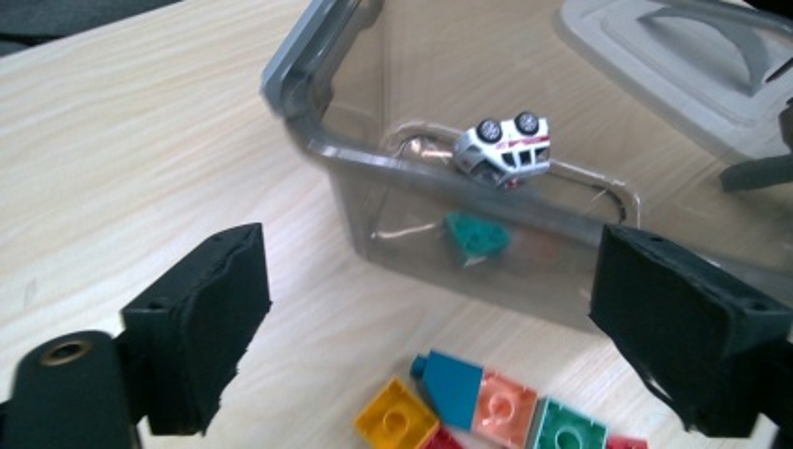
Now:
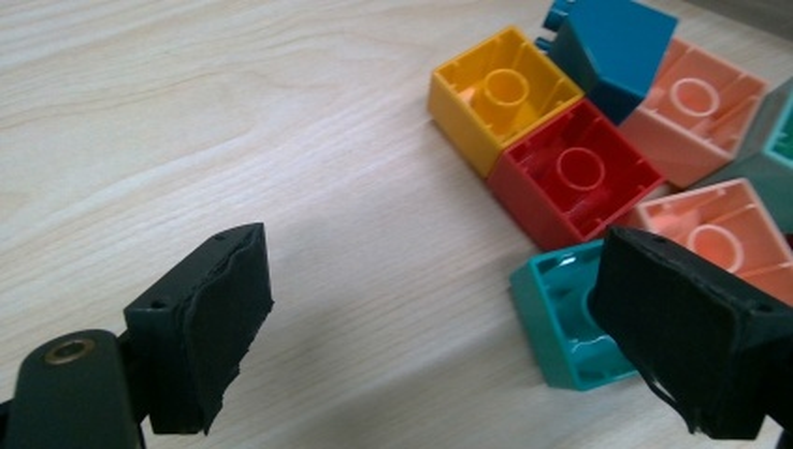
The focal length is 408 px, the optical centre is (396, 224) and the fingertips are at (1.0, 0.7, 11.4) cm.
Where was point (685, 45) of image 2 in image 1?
[493, 371]
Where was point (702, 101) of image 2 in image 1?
[506, 409]
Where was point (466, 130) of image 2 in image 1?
out of view
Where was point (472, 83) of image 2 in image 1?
[375, 426]
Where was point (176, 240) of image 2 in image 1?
out of view
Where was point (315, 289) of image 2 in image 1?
out of view
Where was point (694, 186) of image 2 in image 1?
out of view
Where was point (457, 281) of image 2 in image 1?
out of view
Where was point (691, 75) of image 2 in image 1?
[498, 392]
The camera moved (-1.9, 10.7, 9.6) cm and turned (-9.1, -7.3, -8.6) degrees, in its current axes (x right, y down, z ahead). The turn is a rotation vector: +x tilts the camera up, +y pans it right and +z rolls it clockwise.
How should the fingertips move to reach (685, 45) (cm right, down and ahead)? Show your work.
In image 1: (493, 371)
Lens distortion: small
With the camera's turn undone = (493, 371) rotated by (9.1, 7.3, 8.6) degrees = (525, 321)
Shift in y = 321 - 45 = 276 px
Pixels from centre = 321 - 224 = 97 px
Depth = (focal length · move down - pixels from centre · move ahead) / shift = (408 · 10.7 - 97 · 9.6) / 276 = (4365.6 - 931.2) / 276 = 3434.4 / 276 = 12.4 cm
Right of the camera ≈ 8.9 cm
Down from the camera ≈ -5.6 cm
Offset = (right, down, depth) - fingertips = (8.9, -5.6, 12.4) - (1.0, 0.7, 11.4) = (7.9, -6.3, 1.0) cm
Would the fingertips close on that exact spot? no
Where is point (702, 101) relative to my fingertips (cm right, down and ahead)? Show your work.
In image 1: (506, 409)
Lens distortion: small
With the camera's turn undone = (506, 409) rotated by (9.1, 7.3, 8.6) degrees = (531, 359)
Shift in y = 359 - 101 = 258 px
Pixels from centre = 359 - 224 = 135 px
Depth = (focal length · move down - pixels from centre · move ahead) / shift = (408 · 10.7 - 135 · 9.6) / 258 = (4365.6 - 1296) / 258 = 3069.6 / 258 = 11.9 cm
Right of the camera = (x - centre x) · depth / focal length = (702 - 396) · 11.9 / 408 = 8.9 cm
Down from the camera = (y - centre y) · depth / focal length = (101 - 224) · 11.9 / 408 = -3.6 cm
Offset = (right, down, depth) - fingertips = (8.9, -3.6, 11.9) - (1.0, 0.7, 11.4) = (7.9, -4.3, 0.5) cm
Would the fingertips close on that exact spot? no
